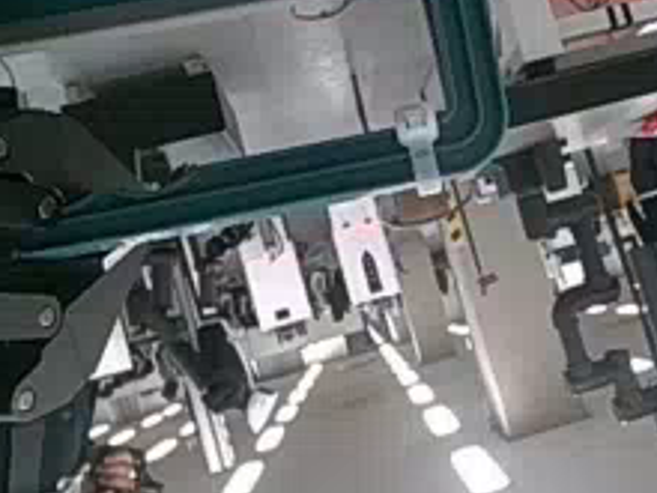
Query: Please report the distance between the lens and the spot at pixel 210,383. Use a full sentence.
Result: The camera's distance to the spot at pixel 210,383 comes out to 2.43 metres.
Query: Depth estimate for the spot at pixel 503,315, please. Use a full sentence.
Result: The camera sees the spot at pixel 503,315 at a depth of 5.21 metres.
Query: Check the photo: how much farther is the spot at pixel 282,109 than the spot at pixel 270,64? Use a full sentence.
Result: Along the optical axis, the spot at pixel 282,109 is offset behind the spot at pixel 270,64 by 0.58 metres.
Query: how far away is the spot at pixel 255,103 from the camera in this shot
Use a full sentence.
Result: The spot at pixel 255,103 is at a depth of 3.20 metres.
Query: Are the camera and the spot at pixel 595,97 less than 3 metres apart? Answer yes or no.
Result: Yes.
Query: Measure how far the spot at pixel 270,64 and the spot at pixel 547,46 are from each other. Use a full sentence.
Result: distance from the spot at pixel 270,64 to the spot at pixel 547,46 is roughly 1.61 metres
